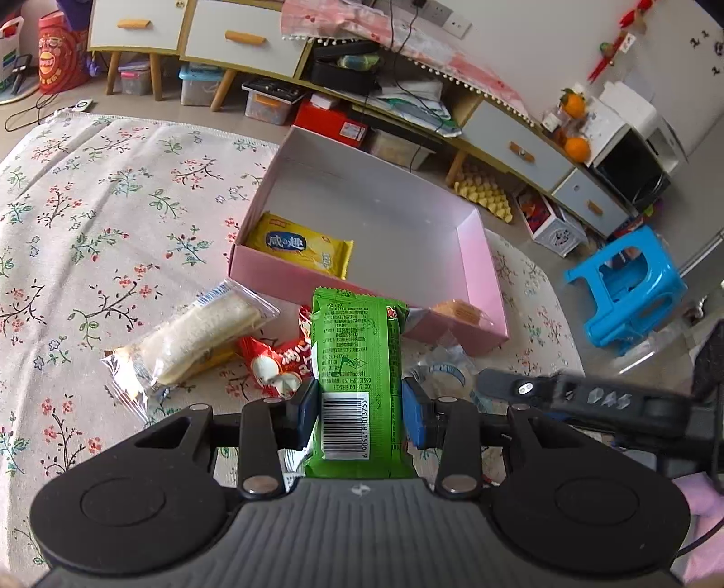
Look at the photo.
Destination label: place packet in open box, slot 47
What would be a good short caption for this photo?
Gripper holding a snack packet
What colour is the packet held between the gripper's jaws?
Green
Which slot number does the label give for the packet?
Slot 47
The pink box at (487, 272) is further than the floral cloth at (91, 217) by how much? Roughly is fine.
approximately 131mm
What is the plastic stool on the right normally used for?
Sitting on
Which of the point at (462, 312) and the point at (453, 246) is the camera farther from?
the point at (453, 246)
